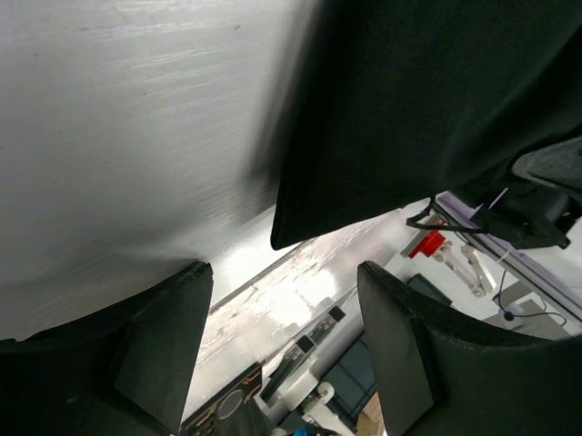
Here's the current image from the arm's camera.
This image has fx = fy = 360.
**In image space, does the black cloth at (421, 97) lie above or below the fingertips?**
above

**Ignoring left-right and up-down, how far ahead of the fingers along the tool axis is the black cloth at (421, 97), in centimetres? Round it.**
3 cm

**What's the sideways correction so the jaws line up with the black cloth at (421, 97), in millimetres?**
52 mm right

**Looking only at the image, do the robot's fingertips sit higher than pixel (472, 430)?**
yes

